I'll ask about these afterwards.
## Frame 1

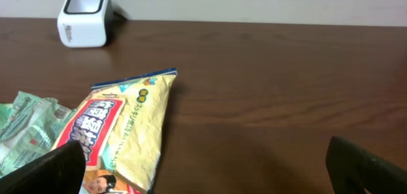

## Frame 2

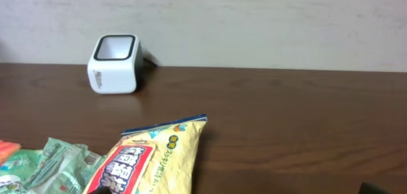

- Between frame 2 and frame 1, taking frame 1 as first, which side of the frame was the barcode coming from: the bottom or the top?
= the top
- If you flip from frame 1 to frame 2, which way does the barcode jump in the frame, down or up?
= down
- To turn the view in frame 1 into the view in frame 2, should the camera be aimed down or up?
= up
